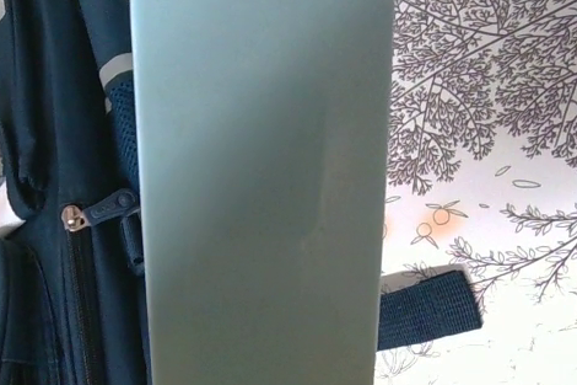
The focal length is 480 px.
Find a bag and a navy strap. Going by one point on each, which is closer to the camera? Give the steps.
Bag: pixel (26, 158), depth ≈ 25.5 cm
Navy strap: pixel (438, 308), depth ≈ 19.9 cm
Comparison: 19.9 < 25.5
Answer: navy strap
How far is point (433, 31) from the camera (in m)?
0.191
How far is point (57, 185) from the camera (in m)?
0.260
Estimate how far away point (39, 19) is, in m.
0.274
